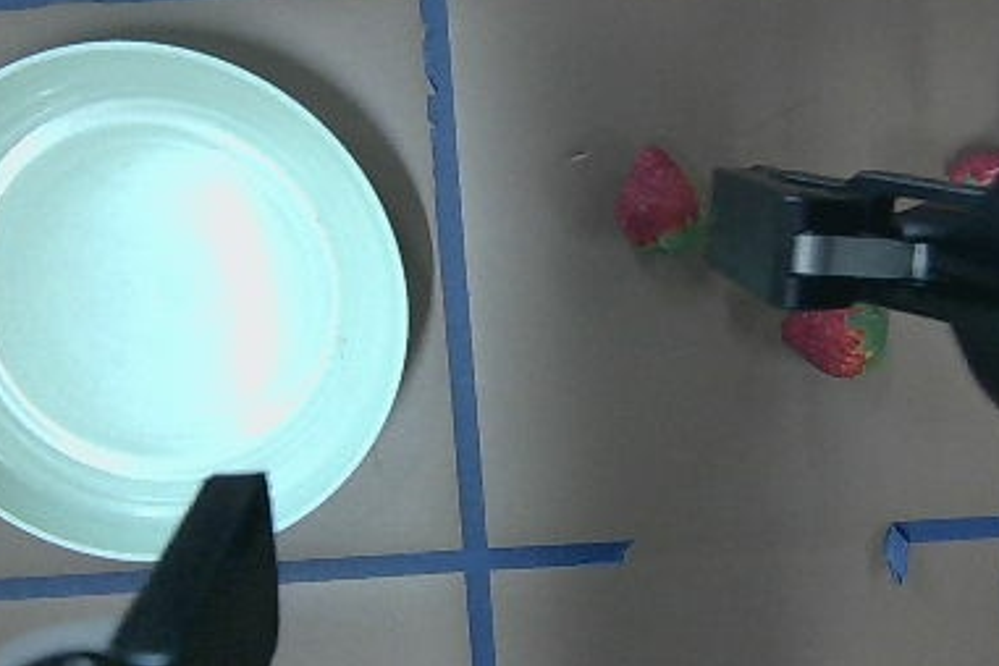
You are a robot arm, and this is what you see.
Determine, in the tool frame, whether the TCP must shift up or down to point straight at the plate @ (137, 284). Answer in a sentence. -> To aim directly at the plate @ (137, 284), the end effector must shift, in its own frame, down.
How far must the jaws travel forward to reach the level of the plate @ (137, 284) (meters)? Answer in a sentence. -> The forward distance from the fingertips along the gripper's pointing direction to the plate @ (137, 284) is 0.301 m.
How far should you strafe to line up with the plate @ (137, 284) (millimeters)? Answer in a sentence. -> Compared with the fingertips, the plate @ (137, 284) sits off to the side by 176 mm left.
